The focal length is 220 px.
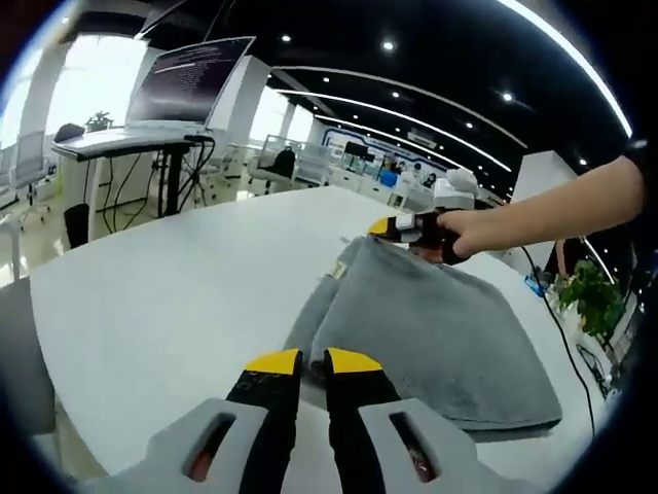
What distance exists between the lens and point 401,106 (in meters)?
3.961

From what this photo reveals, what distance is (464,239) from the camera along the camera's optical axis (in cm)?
24.0

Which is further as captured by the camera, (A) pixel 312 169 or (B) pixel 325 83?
(B) pixel 325 83

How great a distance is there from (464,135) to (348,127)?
3.363 m

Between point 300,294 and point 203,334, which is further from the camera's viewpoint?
point 300,294

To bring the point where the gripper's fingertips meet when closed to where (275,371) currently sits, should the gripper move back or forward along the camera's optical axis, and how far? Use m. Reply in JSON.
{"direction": "back", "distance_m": 0.040}

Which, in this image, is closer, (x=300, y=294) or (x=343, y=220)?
(x=300, y=294)

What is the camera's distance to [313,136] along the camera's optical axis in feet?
19.376

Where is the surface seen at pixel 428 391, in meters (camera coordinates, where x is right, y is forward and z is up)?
(0.084, 0.130, -0.110)

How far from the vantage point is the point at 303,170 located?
2.758 metres

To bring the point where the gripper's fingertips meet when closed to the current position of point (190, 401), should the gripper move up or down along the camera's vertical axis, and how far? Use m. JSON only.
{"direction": "down", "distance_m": 0.037}

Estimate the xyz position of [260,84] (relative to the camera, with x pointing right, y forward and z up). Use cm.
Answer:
(-124.7, 339.0, 340.2)

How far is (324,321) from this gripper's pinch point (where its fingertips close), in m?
0.053

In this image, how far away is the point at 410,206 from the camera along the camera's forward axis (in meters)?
2.575

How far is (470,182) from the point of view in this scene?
25.8 centimetres

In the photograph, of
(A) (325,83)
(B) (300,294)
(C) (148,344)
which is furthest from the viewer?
(A) (325,83)

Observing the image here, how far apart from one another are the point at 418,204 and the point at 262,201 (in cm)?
254.6

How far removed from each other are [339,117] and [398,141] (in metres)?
1.913

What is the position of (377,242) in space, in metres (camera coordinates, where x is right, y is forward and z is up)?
(0.096, 0.363, 0.015)

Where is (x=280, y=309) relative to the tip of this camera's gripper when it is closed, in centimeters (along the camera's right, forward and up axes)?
(-3.4, 6.4, -0.1)

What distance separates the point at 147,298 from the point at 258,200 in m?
0.369

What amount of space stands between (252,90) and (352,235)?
448.0 centimetres

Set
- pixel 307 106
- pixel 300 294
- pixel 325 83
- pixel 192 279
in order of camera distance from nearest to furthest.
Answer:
pixel 192 279 → pixel 300 294 → pixel 325 83 → pixel 307 106

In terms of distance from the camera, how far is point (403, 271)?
0.306 m

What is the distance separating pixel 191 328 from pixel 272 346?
63 mm

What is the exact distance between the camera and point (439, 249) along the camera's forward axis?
301mm

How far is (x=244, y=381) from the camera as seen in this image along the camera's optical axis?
7.4cm
